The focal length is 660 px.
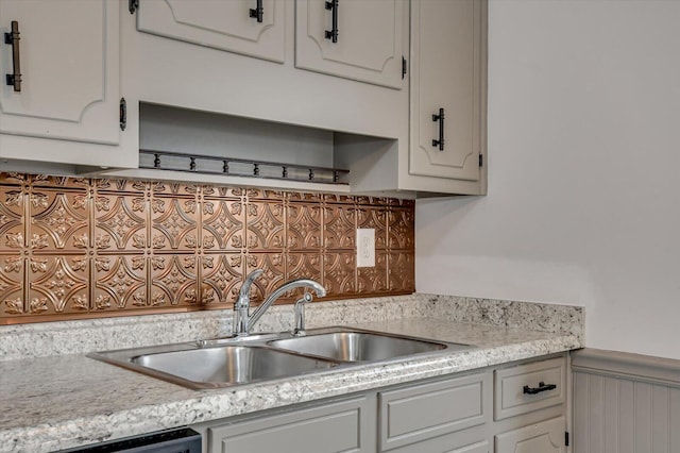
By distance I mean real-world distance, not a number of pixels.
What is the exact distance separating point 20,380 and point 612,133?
1.83m

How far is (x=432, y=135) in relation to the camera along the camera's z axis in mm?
2273

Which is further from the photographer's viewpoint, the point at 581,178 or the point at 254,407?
the point at 581,178

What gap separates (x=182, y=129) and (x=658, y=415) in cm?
168

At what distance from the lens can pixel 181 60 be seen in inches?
65.3

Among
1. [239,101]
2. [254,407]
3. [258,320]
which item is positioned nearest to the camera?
[254,407]

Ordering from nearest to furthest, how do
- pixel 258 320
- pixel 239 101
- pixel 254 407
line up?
pixel 254 407 → pixel 239 101 → pixel 258 320

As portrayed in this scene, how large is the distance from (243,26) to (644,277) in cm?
141

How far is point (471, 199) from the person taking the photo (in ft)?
8.22

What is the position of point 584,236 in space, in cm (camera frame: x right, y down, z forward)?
(81, 3, 218)

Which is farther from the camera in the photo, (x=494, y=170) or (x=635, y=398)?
(x=494, y=170)

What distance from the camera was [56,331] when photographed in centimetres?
170

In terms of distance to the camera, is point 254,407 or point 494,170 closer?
point 254,407

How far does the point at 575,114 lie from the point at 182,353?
1.49 m

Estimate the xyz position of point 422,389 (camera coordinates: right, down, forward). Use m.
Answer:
(0.22, 0.43, 1.73)

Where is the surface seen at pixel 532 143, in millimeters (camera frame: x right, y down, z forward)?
(686, -297, 2340)

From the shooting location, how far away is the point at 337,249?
2410 mm

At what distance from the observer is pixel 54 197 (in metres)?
1.72

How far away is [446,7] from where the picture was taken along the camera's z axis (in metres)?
2.34

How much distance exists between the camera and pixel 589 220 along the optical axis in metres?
2.17

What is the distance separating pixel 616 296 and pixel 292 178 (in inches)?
44.4

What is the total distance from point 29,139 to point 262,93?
0.64m

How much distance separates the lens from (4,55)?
4.50 ft
